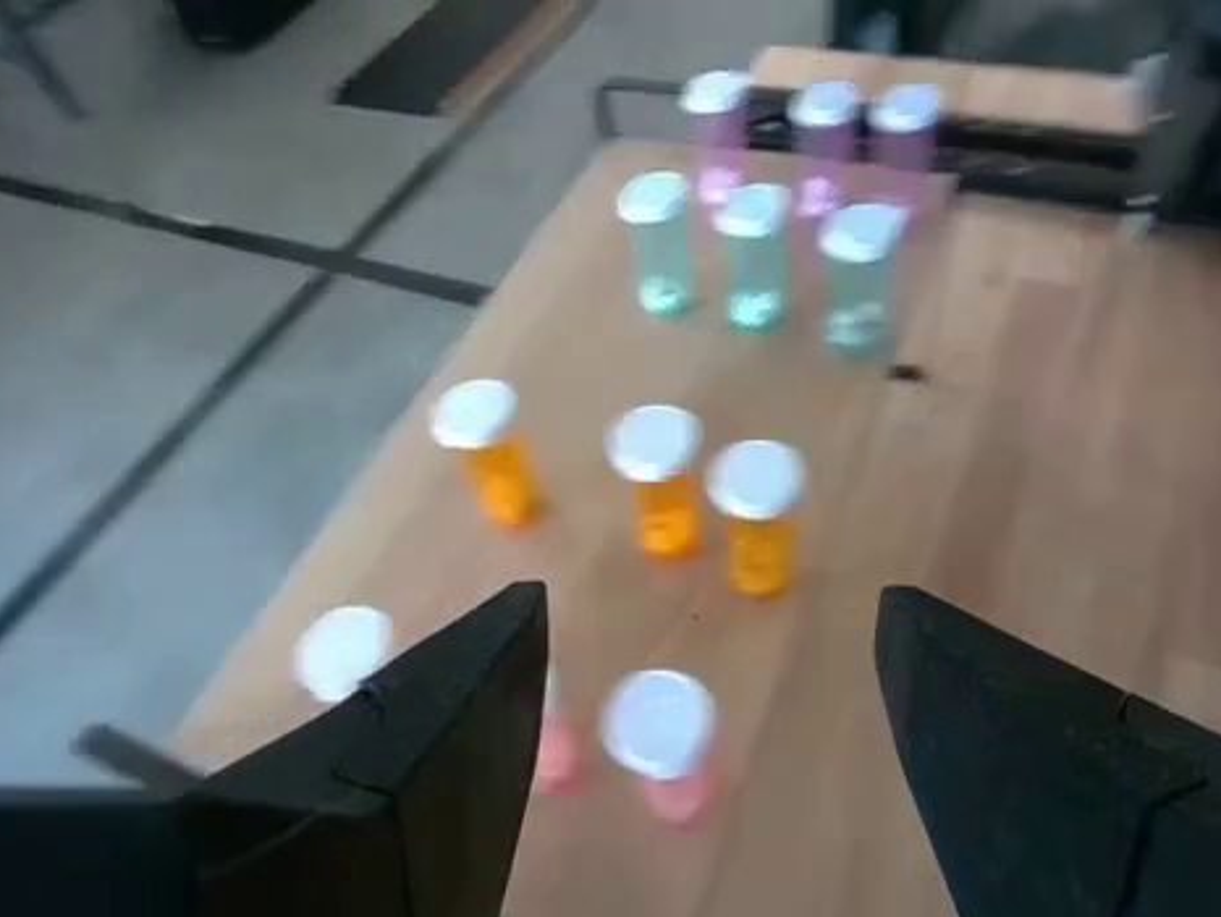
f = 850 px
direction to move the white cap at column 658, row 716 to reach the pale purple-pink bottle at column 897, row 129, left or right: right
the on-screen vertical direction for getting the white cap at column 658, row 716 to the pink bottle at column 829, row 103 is up
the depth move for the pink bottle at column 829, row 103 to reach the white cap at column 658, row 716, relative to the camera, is closer
